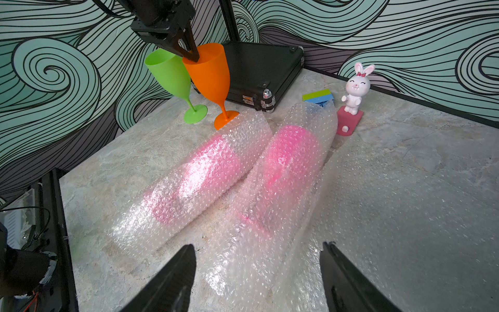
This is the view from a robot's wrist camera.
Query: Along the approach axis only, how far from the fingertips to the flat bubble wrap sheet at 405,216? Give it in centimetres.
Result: 13.9
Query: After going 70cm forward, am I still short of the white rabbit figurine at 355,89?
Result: no
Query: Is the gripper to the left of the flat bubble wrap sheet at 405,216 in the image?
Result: yes
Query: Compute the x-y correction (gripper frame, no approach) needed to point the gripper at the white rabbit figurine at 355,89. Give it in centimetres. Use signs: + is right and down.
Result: (20.0, -4.1)
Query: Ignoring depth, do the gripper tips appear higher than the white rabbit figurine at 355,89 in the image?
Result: no
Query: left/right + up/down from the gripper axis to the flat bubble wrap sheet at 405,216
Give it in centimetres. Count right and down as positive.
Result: (23.3, 11.0)
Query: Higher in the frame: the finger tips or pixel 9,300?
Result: the finger tips
